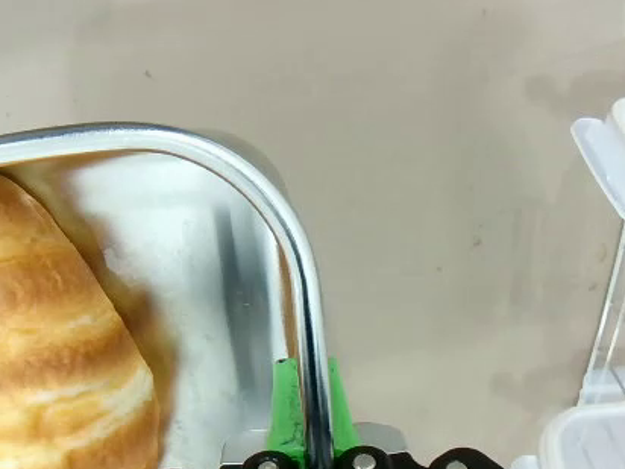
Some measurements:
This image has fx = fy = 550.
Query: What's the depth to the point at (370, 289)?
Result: 11.9 inches
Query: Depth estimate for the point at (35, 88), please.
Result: 11.0 inches
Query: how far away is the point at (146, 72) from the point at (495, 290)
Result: 8.8 inches
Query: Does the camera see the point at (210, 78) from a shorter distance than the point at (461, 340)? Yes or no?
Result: Yes
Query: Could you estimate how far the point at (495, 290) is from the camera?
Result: 11.7 inches
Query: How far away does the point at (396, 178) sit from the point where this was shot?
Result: 10.9 inches
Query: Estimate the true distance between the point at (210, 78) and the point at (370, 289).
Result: 5.6 inches
